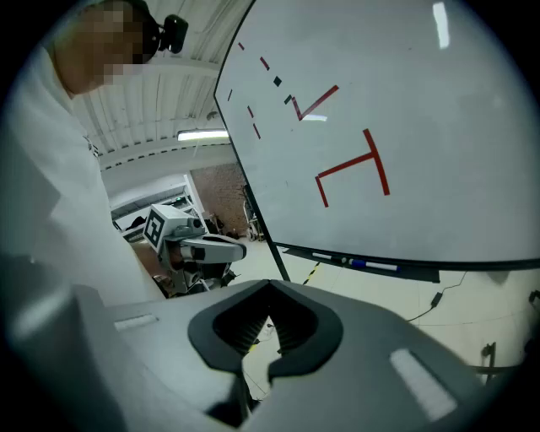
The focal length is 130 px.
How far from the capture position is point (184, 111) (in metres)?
1.67

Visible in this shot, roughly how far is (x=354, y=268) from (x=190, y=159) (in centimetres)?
380.3

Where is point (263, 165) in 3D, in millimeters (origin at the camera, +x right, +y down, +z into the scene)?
(-27, -181, 447)

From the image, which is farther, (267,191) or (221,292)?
(267,191)

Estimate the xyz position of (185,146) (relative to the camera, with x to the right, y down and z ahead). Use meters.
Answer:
(-1.996, -1.603, 2.422)

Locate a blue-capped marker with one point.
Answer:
(371, 265)

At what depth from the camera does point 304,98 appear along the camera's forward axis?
0.730 ft

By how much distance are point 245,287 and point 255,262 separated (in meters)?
2.57

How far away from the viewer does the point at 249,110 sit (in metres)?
0.38

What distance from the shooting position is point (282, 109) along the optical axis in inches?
11.06

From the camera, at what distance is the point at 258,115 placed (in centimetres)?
35.7

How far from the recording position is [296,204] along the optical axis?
391mm

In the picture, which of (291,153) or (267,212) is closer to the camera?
(291,153)

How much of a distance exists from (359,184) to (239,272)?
248.0 cm

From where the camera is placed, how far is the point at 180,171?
9.077 ft

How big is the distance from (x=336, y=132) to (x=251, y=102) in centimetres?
33.6

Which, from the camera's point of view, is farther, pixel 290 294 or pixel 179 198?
pixel 179 198

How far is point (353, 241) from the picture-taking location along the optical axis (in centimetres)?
27.5
